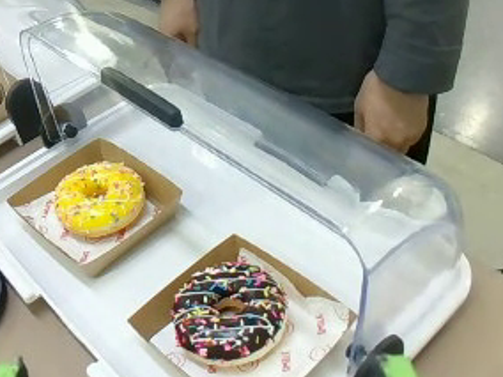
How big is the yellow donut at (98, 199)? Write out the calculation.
Physical size ≈ 9.3 cm
Opposite edges: (55, 200), (144, 200)
Apparent size = 144 - 55 = 89 px
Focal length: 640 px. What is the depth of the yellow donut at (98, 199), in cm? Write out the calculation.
Depth = focal length · physical size / apparent size = 640 · 9.3 / 89 = 66.9 cm
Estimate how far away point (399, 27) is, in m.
0.570
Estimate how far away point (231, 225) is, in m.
0.616
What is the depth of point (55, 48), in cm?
56.1
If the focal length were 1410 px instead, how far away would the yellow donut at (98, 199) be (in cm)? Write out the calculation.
Depth = focal length · physical size / apparent size = 1410 · 9.3 / 89 = 147.3 cm
